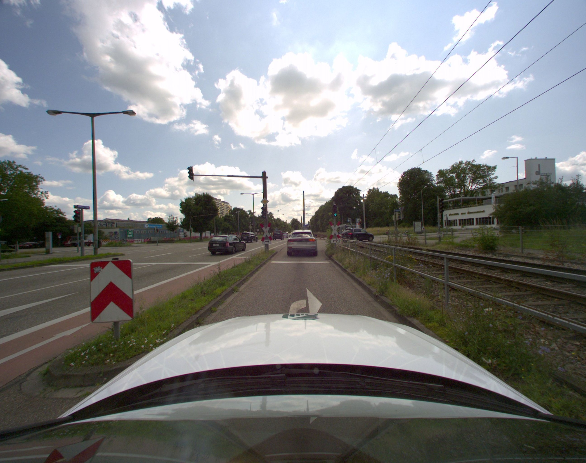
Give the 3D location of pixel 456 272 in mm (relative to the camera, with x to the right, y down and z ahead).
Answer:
(5415, 1422, 7464)

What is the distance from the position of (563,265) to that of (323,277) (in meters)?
8.73

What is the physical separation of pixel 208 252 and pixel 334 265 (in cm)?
1148

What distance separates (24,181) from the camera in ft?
144

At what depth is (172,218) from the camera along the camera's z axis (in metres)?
56.3

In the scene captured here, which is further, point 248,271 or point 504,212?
point 504,212

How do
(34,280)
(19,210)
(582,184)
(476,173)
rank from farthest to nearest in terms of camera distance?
1. (476,173)
2. (19,210)
3. (582,184)
4. (34,280)

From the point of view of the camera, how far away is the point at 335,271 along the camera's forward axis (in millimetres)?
8585

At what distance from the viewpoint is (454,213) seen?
2030 inches

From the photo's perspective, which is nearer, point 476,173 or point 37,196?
point 37,196

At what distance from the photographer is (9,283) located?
24.0ft

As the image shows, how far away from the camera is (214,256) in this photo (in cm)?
1453

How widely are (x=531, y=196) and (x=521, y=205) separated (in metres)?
1.38

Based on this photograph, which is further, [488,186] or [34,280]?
[488,186]

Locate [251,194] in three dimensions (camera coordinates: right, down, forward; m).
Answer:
(-10.04, -7.81, 48.50)

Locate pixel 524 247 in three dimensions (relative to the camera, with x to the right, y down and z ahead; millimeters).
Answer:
(12924, 983, 12446)

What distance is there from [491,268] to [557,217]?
41.8 ft

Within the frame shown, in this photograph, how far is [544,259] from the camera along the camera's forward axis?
8806 millimetres

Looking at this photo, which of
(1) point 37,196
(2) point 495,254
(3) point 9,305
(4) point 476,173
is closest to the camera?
(3) point 9,305

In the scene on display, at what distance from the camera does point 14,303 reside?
5.02 meters

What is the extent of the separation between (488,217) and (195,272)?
22.0 metres

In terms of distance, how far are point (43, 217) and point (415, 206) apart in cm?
8716

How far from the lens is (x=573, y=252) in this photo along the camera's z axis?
8.52 m
